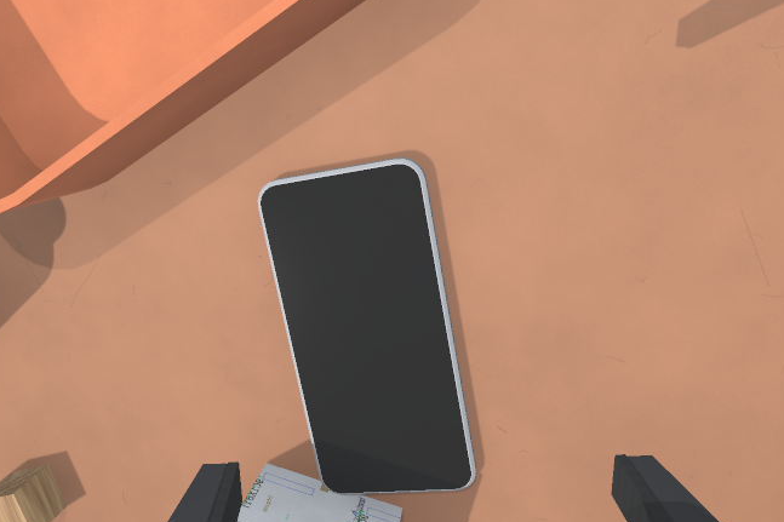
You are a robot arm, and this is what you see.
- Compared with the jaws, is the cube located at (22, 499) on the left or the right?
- The cube located at (22, 499)? left.
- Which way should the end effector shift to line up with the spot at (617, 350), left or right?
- The answer is right.
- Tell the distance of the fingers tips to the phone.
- 17.1 cm.
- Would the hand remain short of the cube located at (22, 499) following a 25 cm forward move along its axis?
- No.
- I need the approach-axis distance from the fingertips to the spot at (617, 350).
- 15.1 cm from the fingertips.
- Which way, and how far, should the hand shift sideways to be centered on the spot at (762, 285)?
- Estimate: 15.0 cm to the right.
